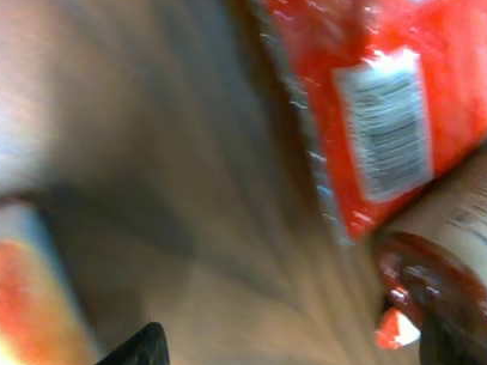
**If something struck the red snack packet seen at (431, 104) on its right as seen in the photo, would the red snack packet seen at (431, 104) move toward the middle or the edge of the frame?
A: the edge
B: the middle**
B

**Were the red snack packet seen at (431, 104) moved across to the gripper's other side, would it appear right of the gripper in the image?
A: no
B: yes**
A

